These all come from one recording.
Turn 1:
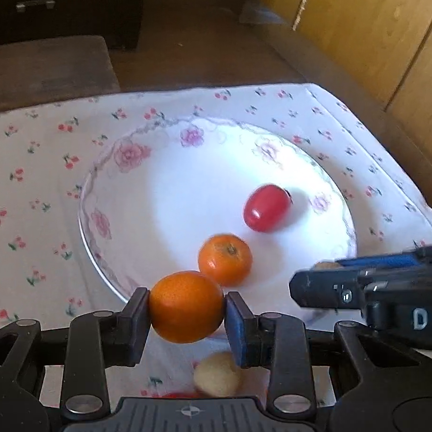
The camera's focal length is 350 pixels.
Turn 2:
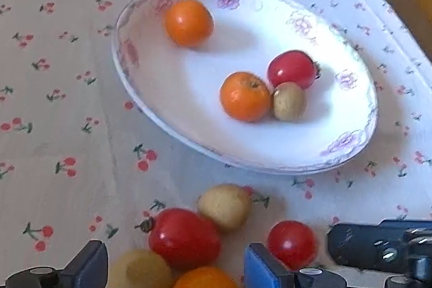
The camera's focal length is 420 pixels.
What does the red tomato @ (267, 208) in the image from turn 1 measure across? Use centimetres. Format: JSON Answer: {"value_cm": 3.0}
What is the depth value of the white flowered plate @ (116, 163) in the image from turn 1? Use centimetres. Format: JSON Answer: {"value_cm": 24.6}
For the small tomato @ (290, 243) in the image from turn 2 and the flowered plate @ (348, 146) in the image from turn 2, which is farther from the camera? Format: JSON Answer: {"value": "flowered plate"}
